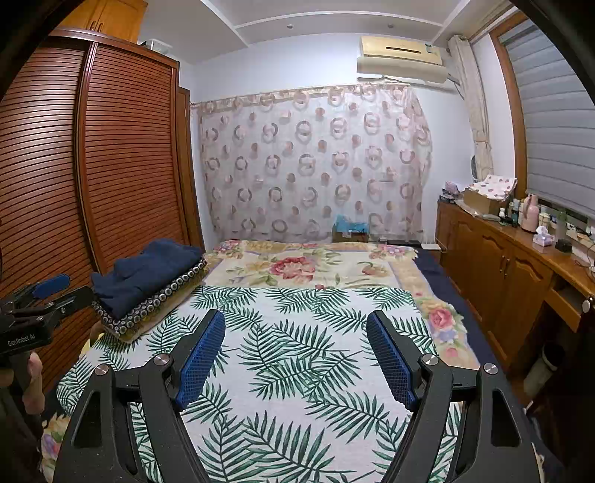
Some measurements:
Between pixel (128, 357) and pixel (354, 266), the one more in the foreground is pixel (128, 357).
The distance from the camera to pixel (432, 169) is 5.8 feet.
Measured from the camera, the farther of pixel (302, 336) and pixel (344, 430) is pixel (302, 336).
